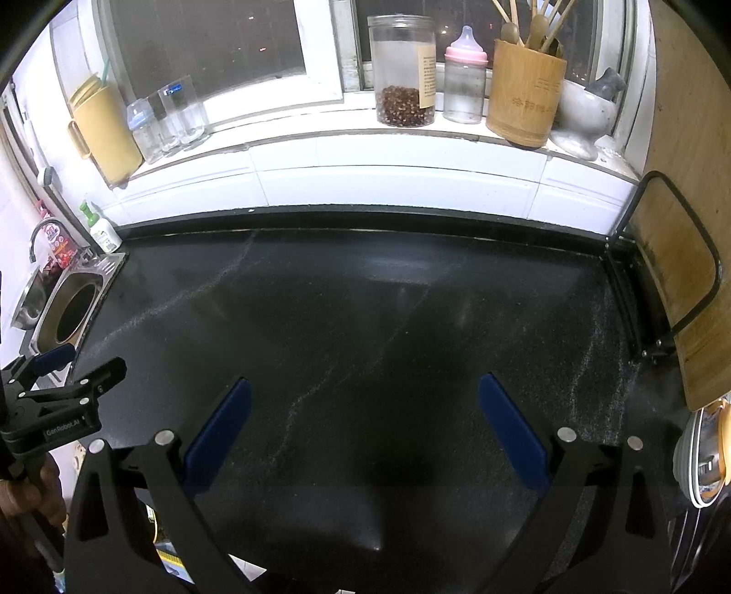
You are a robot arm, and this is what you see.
* **the jar @ <402, 68> depth value (meters):** 0.26
* **the white tiled sill @ <365, 151> depth value (meters):** 0.36
* **the surface at <297, 116> depth value (meters):** 0.38
* **the surface at <288, 93> depth value (meters):** 0.35
